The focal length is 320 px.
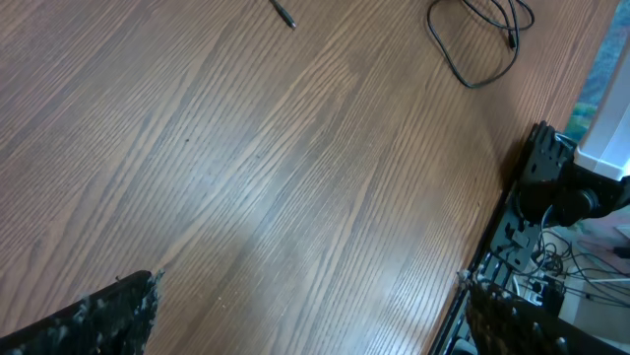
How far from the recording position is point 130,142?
1.279 ft

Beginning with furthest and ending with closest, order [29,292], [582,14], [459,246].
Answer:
[582,14] → [459,246] → [29,292]

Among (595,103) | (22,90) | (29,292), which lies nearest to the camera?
(29,292)

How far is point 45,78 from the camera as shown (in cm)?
37.7

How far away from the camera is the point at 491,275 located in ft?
1.532

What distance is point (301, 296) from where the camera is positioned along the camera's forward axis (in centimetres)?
41.4

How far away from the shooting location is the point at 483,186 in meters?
0.507

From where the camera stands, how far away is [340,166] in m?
0.452

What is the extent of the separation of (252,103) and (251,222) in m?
0.160

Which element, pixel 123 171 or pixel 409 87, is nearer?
pixel 123 171

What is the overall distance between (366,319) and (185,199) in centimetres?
28.5

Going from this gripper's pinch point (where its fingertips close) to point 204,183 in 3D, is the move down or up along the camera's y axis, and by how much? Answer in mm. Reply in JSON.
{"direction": "up", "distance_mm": 27}

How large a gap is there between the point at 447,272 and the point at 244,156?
0.337 metres

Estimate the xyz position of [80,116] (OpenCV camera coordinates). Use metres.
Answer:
(-0.283, -0.074, 0.380)

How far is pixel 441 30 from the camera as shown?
530 millimetres

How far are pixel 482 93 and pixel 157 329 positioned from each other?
1.918ft

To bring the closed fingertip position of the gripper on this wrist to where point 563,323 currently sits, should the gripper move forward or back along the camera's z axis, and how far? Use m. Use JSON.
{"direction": "back", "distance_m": 0.029}

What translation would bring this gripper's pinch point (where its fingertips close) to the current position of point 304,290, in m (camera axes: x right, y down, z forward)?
(-0.014, 0.112, 0.321)

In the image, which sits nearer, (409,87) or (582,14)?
(409,87)

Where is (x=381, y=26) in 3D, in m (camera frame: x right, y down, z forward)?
(0.103, -0.239, 0.502)

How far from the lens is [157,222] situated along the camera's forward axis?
0.385 metres

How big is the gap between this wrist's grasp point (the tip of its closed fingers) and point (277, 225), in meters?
0.329

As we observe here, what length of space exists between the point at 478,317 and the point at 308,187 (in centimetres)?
35.3

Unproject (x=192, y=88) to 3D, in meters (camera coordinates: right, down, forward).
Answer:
(-0.162, -0.118, 0.417)

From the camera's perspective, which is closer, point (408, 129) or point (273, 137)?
point (273, 137)

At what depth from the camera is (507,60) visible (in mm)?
556

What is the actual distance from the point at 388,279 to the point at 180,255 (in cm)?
27.6
